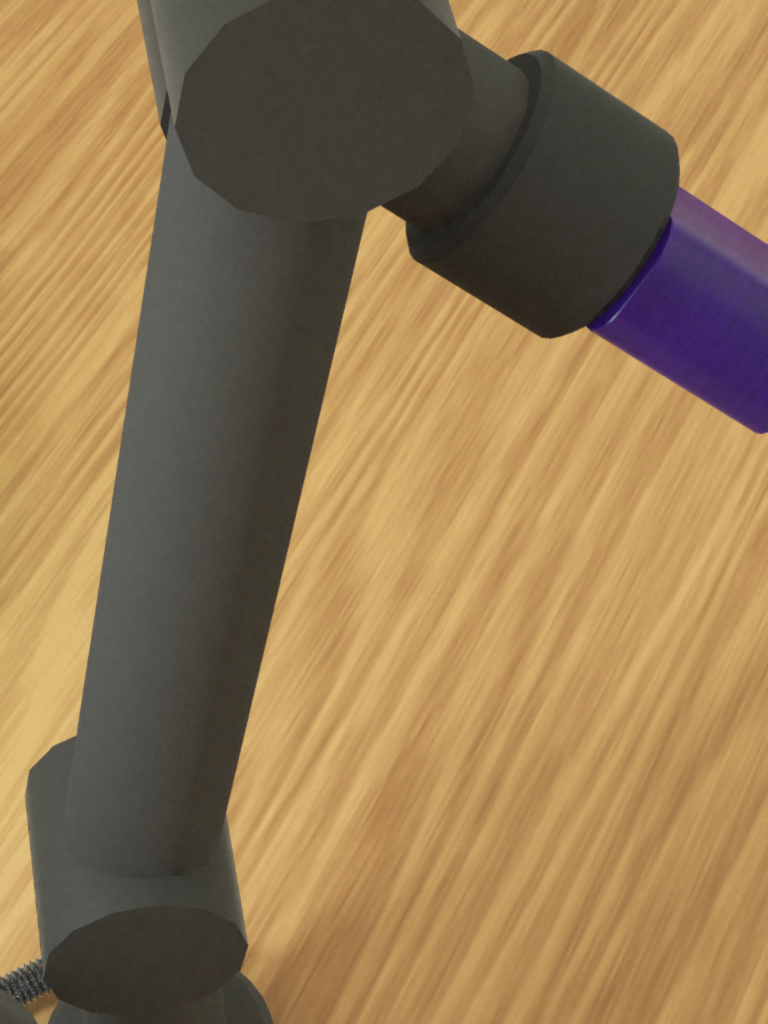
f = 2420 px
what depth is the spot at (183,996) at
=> Estimated at 844 millimetres.
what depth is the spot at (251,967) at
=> Estimated at 1003 millimetres.
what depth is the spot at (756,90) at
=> Estimated at 1374 millimetres.
